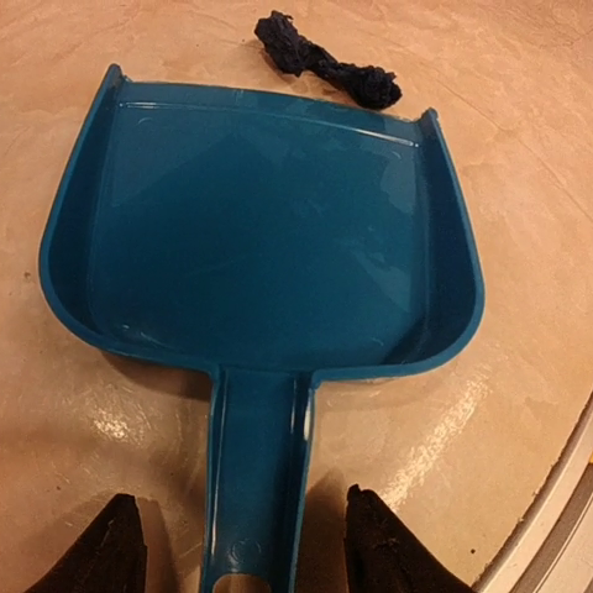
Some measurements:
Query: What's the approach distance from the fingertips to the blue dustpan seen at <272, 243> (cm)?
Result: Still 5.8 centimetres.
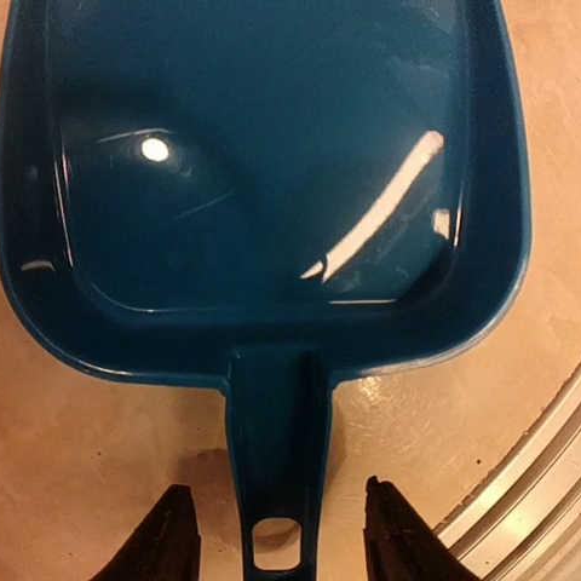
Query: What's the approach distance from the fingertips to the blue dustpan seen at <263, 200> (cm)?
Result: Still 3.6 centimetres.
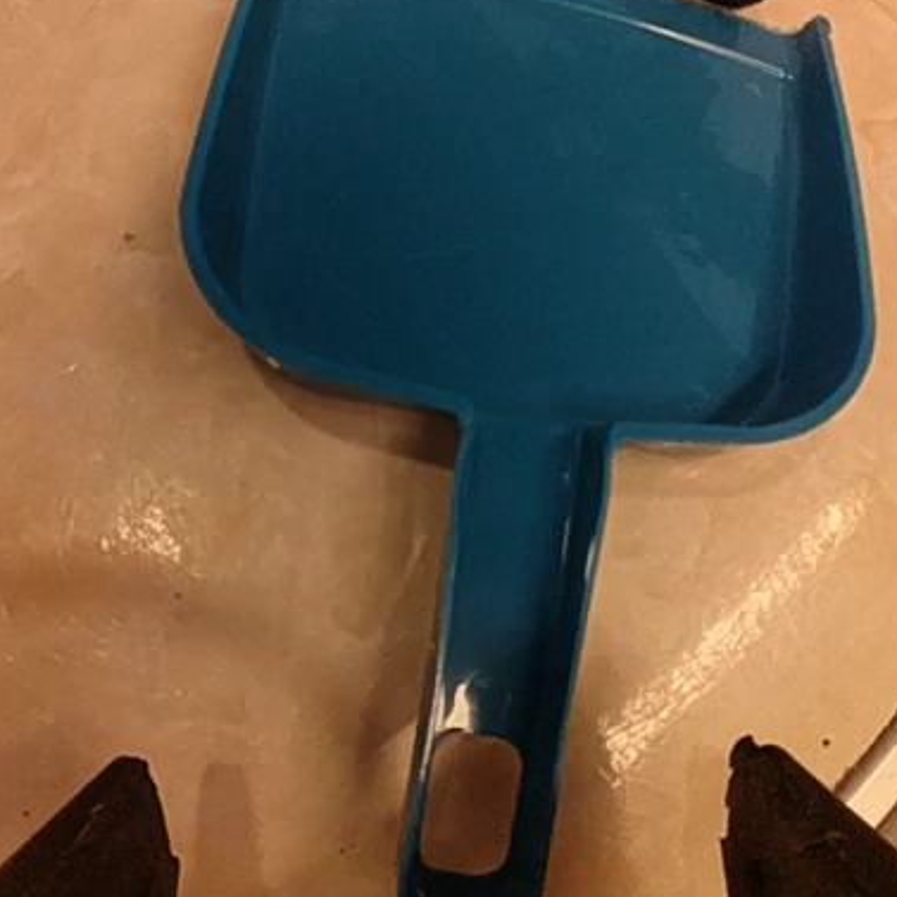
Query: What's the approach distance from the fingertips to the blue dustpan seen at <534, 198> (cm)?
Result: Still 8.8 centimetres.
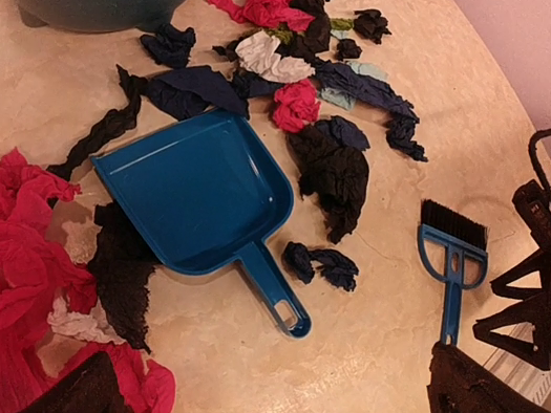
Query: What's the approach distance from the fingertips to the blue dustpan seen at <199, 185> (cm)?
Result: Still 18.7 centimetres.
